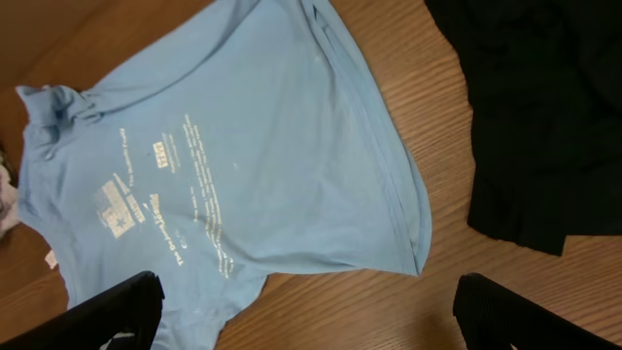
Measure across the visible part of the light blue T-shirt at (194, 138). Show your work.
Actual size: about 41.5 cm
Edges: (154, 44), (260, 288)
Apparent size = sqrt((260 - 154)^2 + (288 - 44)^2) = 266 px
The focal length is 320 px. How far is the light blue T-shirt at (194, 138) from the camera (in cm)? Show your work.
Depth = focal length * actual size / apparent size = 320 * 41.5 / 266 = 49.9 cm
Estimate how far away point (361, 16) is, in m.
0.41
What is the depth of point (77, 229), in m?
0.54
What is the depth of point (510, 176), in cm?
34.4
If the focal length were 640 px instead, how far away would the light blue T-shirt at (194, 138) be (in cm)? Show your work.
Depth = focal length * actual size / apparent size = 640 * 41.5 / 266 = 99.8 cm
